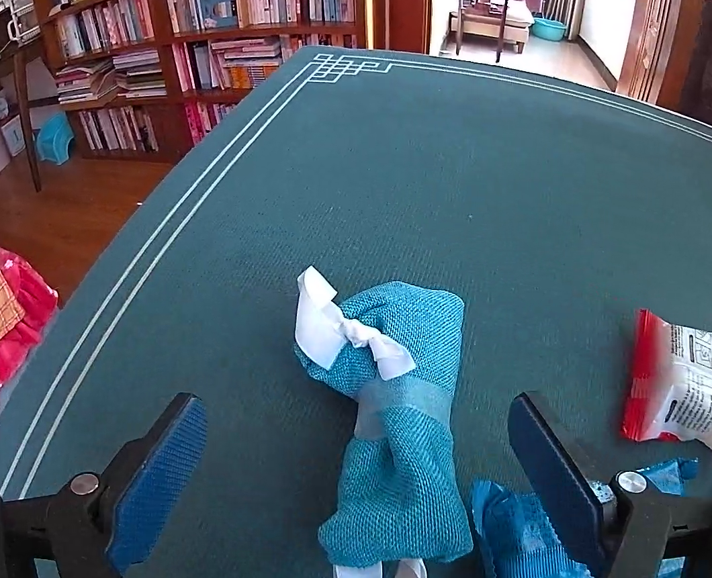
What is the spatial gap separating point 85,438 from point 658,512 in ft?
0.685

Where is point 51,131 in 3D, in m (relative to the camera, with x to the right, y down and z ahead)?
(-1.699, -0.867, 1.722)

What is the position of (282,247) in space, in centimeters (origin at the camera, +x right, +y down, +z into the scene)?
(-4.0, -2.2, 22.0)

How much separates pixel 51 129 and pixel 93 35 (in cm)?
71.5

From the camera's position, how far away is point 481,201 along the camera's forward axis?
237mm

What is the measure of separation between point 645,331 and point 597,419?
5.0 centimetres

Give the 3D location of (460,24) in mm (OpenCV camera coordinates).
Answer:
(746, -1897, 2471)

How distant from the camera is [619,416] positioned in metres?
0.149

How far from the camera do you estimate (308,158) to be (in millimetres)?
272

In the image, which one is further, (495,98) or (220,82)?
(220,82)

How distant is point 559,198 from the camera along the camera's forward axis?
239 millimetres

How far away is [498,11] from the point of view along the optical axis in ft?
7.959

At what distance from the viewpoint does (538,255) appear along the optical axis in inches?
8.24

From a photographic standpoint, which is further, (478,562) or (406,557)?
(478,562)

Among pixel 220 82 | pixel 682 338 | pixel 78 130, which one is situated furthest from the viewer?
pixel 78 130

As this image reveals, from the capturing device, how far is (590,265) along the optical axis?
0.203 m

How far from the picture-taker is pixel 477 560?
0.121 metres

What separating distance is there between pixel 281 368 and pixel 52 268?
5.139ft

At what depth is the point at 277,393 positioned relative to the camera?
0.551ft

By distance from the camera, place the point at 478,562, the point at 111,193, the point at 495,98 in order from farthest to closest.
the point at 111,193
the point at 495,98
the point at 478,562

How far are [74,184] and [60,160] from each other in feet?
1.206

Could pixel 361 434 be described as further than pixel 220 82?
No

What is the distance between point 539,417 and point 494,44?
3.460 meters
